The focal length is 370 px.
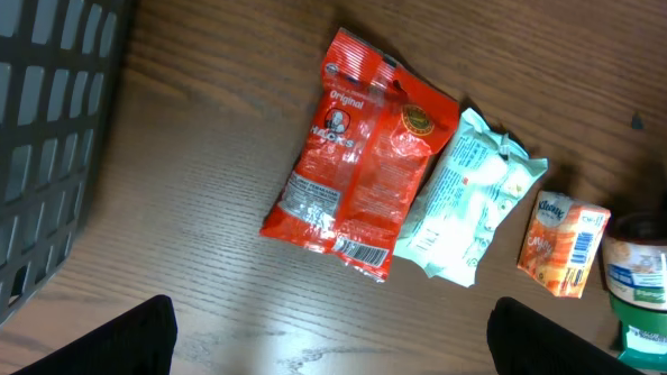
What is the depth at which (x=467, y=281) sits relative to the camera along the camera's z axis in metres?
0.312

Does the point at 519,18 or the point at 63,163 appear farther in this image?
the point at 519,18

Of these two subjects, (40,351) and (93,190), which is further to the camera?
(40,351)

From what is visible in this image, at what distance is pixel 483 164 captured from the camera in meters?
0.283

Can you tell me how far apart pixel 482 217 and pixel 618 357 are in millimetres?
228

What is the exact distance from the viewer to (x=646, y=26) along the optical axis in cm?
29.6

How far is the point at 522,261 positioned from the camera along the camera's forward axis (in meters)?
0.325

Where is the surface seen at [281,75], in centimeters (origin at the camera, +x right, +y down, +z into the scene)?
(-4.0, -8.6, 28.0)

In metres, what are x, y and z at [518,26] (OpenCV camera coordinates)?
(0.145, -0.127, 0.287)

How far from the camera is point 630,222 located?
0.969 ft

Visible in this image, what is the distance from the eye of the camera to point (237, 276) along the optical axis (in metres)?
0.314

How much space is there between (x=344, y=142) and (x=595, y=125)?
0.222 meters

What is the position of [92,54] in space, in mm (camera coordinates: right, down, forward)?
(-137, -76, 204)

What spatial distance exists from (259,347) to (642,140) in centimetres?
38.5

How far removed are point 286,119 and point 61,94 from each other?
0.147 metres

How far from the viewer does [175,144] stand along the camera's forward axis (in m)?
0.284

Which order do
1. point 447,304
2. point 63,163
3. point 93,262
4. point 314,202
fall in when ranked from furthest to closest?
point 447,304 > point 93,262 > point 314,202 > point 63,163

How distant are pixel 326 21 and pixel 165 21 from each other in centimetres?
11.8

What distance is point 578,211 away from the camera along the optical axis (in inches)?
10.68

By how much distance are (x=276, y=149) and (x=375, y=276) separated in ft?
0.434

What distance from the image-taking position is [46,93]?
16.8 cm

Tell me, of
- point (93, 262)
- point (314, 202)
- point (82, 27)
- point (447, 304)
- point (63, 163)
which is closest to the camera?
point (82, 27)

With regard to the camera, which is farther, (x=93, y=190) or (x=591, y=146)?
(x=591, y=146)
